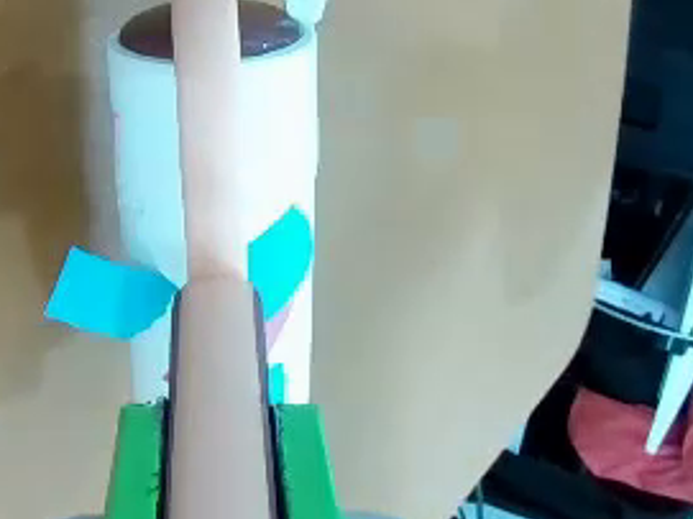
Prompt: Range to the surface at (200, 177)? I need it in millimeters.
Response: 153 mm

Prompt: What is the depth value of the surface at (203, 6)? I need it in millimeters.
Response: 151 mm

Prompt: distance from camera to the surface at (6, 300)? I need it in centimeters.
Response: 22.2 cm

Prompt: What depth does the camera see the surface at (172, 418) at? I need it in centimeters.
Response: 13.2 cm

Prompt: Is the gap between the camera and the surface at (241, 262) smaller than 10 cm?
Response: No

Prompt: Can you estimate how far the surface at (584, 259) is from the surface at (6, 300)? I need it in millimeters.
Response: 508 mm

